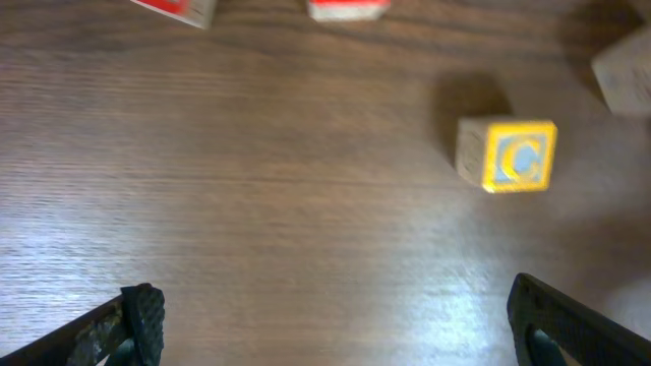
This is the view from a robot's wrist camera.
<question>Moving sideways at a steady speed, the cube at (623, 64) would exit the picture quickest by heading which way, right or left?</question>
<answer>right</answer>
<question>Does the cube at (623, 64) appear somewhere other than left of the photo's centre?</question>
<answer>yes</answer>
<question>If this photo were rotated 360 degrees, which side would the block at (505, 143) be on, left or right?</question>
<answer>right</answer>
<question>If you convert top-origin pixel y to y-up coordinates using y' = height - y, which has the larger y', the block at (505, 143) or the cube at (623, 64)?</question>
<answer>the cube</answer>
